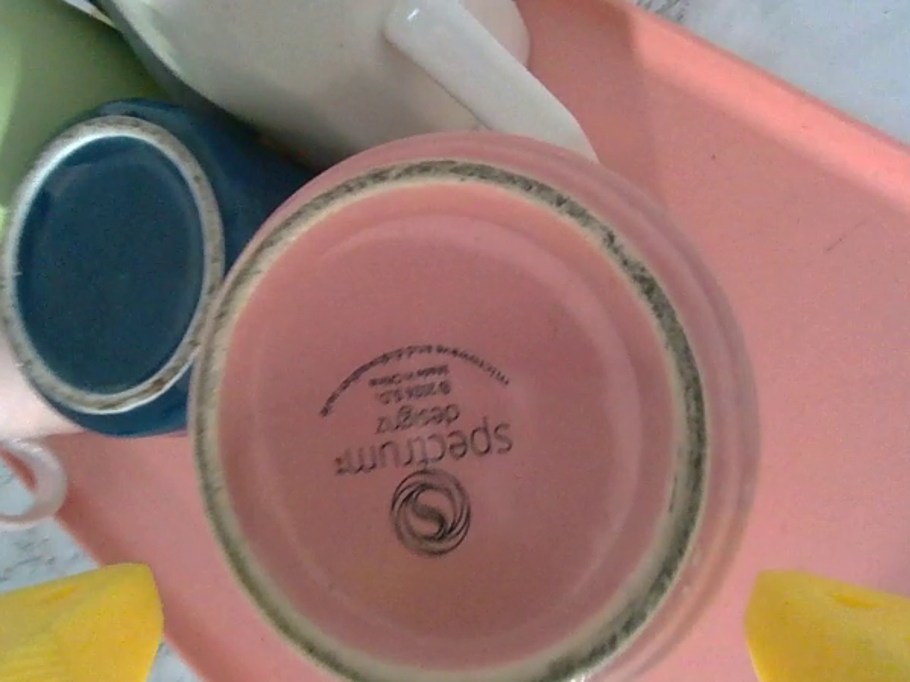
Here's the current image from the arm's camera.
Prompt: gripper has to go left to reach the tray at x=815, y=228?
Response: no

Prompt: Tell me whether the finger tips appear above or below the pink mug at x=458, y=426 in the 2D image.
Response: below

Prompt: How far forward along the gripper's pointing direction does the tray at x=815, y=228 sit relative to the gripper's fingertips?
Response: roughly 3.9 in

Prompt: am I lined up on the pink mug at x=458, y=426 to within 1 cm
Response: no

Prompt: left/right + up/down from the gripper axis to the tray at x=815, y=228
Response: 4.0 in to the right and 1.5 in up

